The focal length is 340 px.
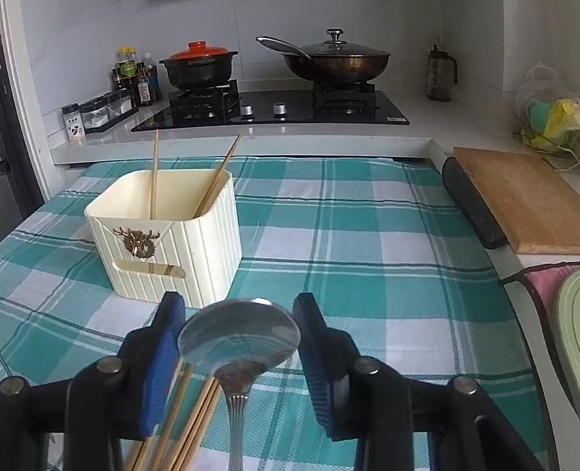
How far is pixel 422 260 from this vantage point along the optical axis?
0.45 metres

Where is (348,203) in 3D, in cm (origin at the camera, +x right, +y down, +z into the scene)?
(10.2, -5.4, 58.2)

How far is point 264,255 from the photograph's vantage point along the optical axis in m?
0.47

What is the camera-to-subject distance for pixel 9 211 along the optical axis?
0.87 meters

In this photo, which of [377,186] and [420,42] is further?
[420,42]

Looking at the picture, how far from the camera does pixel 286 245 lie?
19.34 inches

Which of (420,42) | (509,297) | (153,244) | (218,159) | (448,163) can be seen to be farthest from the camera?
(420,42)

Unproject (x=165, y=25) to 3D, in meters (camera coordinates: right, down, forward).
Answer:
(-0.468, -0.833, 1.081)

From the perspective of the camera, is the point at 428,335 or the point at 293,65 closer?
the point at 428,335

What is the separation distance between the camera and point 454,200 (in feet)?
1.80

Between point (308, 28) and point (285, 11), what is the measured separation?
10.7cm

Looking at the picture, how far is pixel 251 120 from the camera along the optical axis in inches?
32.66

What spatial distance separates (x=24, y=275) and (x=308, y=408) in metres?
0.47

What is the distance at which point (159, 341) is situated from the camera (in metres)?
0.09

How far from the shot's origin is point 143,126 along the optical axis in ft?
2.77

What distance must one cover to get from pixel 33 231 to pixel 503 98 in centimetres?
112.4

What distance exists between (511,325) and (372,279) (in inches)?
7.69

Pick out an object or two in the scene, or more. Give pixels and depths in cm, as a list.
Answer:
- holder (182, 236): 32.6 cm
